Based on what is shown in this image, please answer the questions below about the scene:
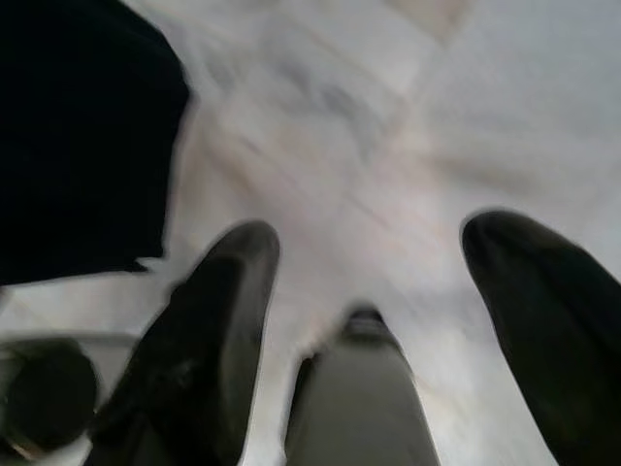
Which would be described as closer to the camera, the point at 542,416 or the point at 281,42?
the point at 542,416

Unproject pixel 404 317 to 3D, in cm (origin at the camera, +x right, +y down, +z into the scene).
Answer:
(14.2, 13.6, 61.5)

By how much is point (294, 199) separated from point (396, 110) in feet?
0.73

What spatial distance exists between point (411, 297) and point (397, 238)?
0.313 feet

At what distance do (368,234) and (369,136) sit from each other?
0.535ft

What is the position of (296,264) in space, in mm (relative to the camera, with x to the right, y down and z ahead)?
(-28, 55, 642)

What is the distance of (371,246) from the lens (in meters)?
0.63

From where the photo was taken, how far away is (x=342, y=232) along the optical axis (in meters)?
0.64

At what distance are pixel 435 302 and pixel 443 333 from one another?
4.9 centimetres

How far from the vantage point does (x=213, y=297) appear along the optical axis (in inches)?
2.56

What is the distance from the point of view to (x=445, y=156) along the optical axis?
62.5 centimetres

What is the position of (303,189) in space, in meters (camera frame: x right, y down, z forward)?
(-0.017, -0.069, 0.655)

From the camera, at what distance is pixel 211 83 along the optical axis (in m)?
0.71

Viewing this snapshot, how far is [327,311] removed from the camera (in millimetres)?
626

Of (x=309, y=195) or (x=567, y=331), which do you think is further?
(x=309, y=195)

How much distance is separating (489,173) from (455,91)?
0.14 m

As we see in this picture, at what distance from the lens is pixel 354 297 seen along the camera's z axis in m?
0.62

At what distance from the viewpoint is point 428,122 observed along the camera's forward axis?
25.01 inches

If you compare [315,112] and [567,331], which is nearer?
[567,331]

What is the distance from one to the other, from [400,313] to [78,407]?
1.445ft

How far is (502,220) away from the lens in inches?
3.53
